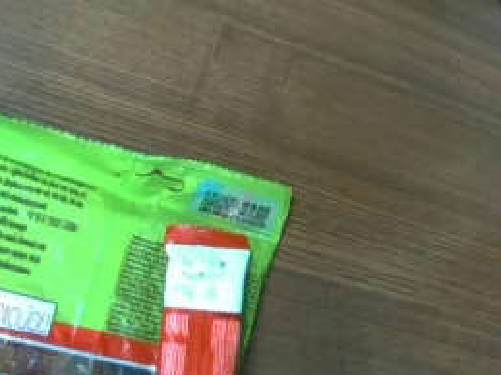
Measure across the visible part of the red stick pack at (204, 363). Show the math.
Physical size ~ 2.8 cm
Opposite edges: (160, 359), (235, 366)
Size in the image = sqrt((235 - 160)**2 + (366 - 359)**2) = 75 px
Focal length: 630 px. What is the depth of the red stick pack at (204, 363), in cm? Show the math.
Depth = focal length * physical size / size in the image = 630 * 2.8 / 75 = 23.5 cm
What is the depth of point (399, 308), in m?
0.308
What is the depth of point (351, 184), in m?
0.309
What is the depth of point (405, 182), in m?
0.321
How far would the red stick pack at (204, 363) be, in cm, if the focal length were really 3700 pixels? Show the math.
Depth = focal length * physical size / size in the image = 3700 * 2.8 / 75 = 138.1 cm
